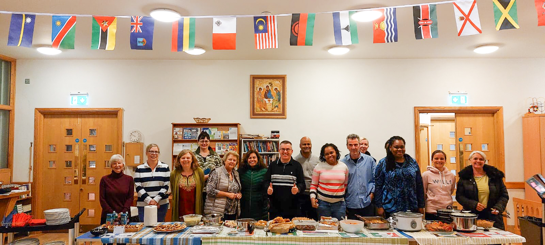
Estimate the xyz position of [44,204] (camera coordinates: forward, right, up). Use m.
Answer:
(6.29, -4.09, -1.47)

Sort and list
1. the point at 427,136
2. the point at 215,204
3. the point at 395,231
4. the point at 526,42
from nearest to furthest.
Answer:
the point at 395,231
the point at 215,204
the point at 526,42
the point at 427,136

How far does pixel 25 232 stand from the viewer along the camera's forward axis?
232 inches

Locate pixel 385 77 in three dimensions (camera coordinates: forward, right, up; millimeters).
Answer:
(6336, 2047, 813)

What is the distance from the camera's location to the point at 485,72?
630 centimetres

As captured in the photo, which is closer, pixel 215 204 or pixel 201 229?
pixel 201 229

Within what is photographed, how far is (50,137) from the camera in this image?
6363mm

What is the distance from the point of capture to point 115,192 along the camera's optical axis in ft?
13.3

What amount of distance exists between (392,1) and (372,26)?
0.80m

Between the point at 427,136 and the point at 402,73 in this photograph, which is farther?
the point at 427,136

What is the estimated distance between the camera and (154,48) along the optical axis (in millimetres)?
5613

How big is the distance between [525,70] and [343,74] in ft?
10.6

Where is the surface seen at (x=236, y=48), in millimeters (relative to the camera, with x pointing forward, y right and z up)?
(5664, -586, 1200)

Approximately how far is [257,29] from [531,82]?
5.36m

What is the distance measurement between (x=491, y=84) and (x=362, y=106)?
91.5 inches

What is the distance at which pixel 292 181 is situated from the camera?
406 cm

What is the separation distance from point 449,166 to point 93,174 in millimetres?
7182

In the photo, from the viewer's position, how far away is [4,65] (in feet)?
20.2

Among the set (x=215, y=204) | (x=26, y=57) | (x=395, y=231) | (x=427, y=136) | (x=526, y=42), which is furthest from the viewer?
(x=427, y=136)

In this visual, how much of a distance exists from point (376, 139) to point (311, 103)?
1332mm

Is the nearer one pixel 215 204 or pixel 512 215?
pixel 215 204

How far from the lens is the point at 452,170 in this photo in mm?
7332

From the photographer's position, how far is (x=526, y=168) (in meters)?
6.10
